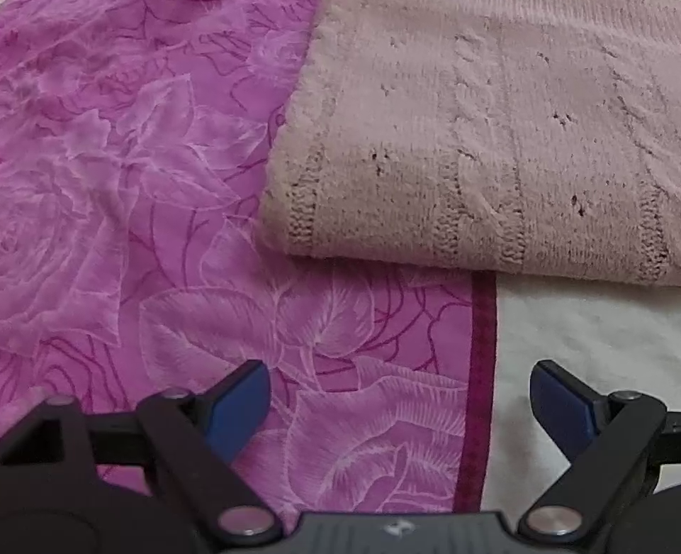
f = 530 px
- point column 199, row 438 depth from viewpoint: 8.4 cm
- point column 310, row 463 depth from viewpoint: 15.8 cm
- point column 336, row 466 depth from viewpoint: 15.8 cm
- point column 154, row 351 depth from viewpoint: 17.4 cm
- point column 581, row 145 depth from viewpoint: 18.7 cm
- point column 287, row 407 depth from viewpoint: 16.7 cm
